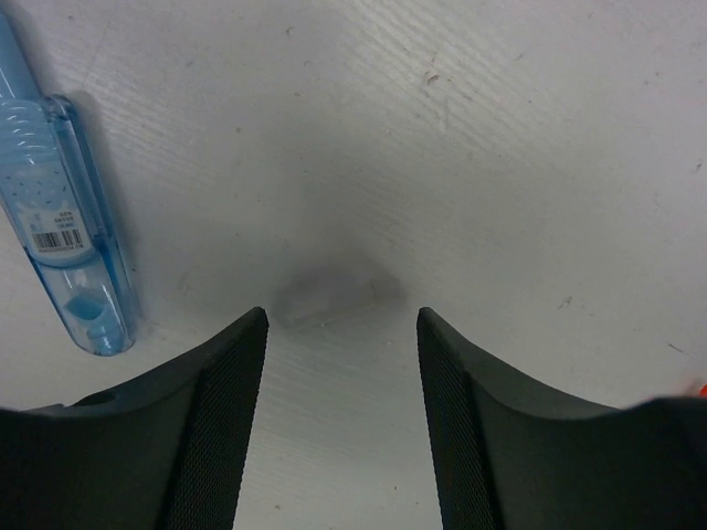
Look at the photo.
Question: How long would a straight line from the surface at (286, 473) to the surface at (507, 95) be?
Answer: approximately 17.7 centimetres

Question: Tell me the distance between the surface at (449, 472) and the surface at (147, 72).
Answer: approximately 13.3 centimetres

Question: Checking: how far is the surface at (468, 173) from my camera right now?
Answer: approximately 14.3 centimetres

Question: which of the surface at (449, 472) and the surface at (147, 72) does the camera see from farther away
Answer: the surface at (147, 72)

